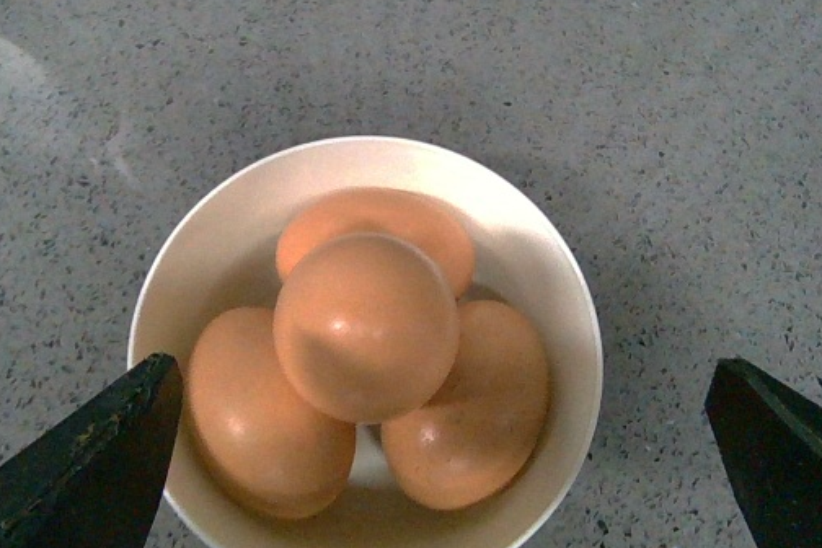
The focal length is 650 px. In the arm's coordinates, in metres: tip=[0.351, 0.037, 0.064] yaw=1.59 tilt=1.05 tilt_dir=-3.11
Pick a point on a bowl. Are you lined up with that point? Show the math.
Bowl: pixel (375, 547)
Going straight down, the gripper lands at: (412, 459)
Gap right in the image ≈ -0.008 m
Gap up in the image ≈ -0.019 m
Image right, in the arm's axes = (cos(yaw), sin(yaw)) = (cos(1.59), sin(1.59)) = (-0.019, 1.000)
Image up, in the arm's axes = (-sin(yaw), cos(yaw)) = (-1.000, -0.019)
Move = gap right * image right + gap up * image up = -0.008 * (-0.019, 1.000) + (-0.019) * (-1.000, -0.019) = (0.019, -0.008) m
Target = tip + move = (0.351, 0.037) + (0.019, -0.008) = (0.370, 0.029) m
Distance to move = sqrt(0.019^2 + (-0.008)^2) = 0.021 m
Lined up (within 0.02 m)? 0.021 >= 0.02, so no
